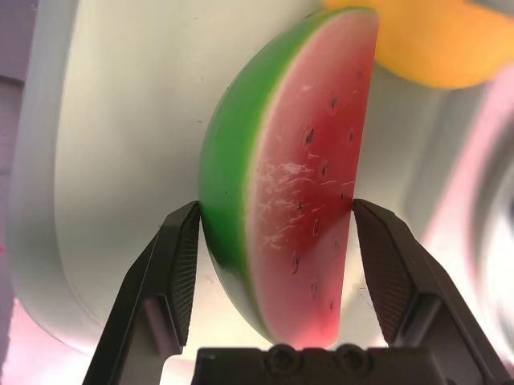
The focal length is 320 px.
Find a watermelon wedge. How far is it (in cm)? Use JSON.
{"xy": [281, 148], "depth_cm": 9.7}
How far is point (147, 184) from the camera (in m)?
0.174
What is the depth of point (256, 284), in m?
0.103
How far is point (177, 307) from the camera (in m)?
0.092
